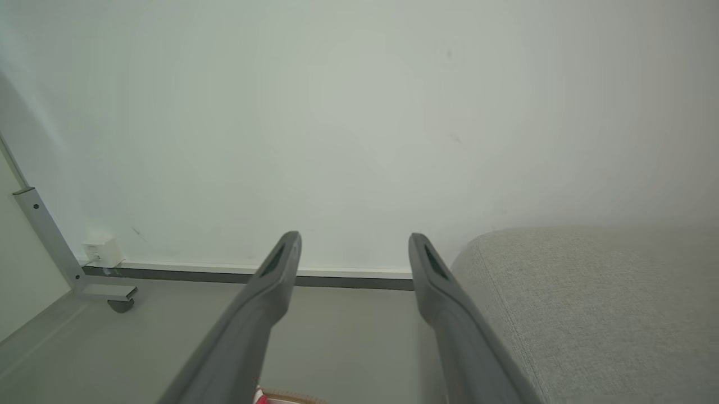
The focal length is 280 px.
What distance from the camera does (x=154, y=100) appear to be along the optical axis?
617 millimetres

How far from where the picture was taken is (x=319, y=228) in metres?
0.730

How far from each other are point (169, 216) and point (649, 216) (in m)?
1.222

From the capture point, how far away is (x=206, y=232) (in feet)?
2.559

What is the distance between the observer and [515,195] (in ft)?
2.040

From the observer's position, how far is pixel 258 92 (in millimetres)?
584

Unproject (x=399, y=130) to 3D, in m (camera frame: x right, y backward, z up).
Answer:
(0.086, -0.586, 0.203)

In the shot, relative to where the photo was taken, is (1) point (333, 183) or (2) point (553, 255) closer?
(2) point (553, 255)

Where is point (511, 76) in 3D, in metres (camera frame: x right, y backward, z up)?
(0.290, -0.513, 0.284)

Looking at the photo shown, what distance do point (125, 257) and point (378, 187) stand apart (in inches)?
33.63

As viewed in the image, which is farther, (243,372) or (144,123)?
(144,123)

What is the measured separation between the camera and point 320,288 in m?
0.821

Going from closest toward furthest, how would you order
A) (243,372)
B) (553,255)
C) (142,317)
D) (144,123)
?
1. (243,372)
2. (553,255)
3. (144,123)
4. (142,317)

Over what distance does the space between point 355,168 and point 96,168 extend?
718mm

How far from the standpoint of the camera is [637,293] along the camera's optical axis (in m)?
0.261

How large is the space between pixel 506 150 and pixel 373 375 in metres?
0.558

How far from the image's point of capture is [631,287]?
10.61 inches

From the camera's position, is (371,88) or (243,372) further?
(371,88)

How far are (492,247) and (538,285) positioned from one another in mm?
100

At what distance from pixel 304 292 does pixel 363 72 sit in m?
0.597

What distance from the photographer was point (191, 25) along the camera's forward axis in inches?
21.11

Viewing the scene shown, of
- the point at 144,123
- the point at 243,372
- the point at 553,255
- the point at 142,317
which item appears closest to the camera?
the point at 243,372

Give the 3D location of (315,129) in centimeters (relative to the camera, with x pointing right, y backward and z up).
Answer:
(-9.7, -60.7, 21.2)
